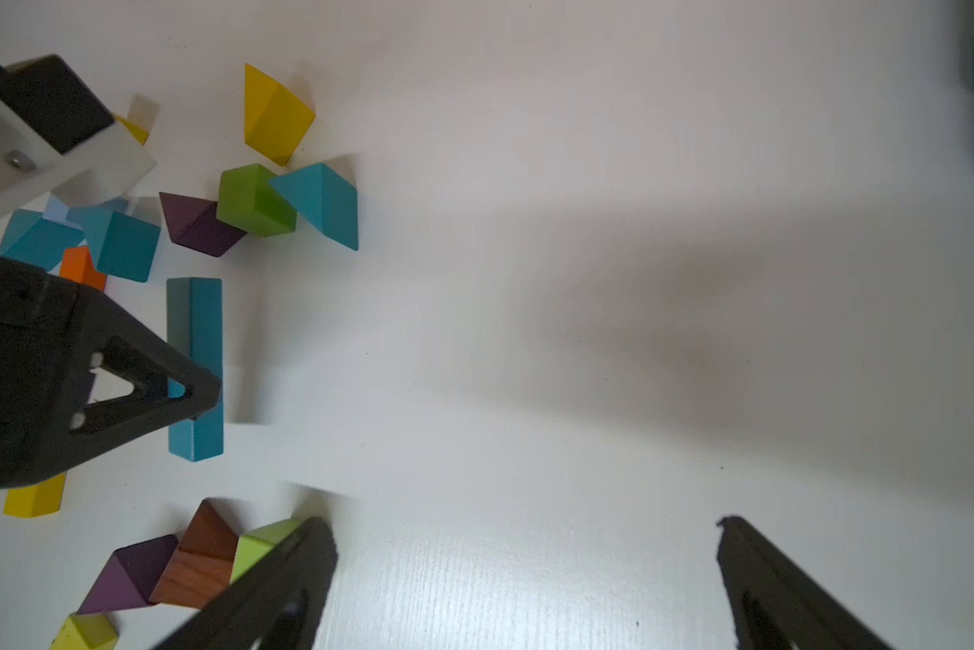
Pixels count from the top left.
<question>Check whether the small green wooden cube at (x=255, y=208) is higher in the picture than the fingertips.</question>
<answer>Yes.</answer>
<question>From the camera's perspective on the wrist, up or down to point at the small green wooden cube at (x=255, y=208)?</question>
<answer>As shown by the wrist cam, the gripper reaches the small green wooden cube at (x=255, y=208) in aim by moving up.</answer>
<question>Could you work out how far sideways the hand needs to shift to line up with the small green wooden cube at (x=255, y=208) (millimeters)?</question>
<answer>The side offset from the fingertips to the small green wooden cube at (x=255, y=208) works out to 154 mm to the left.</answer>
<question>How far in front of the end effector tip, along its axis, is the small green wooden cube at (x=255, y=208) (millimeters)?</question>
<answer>The gripper's remaining advance to be level with the small green wooden cube at (x=255, y=208) is 170 mm.</answer>
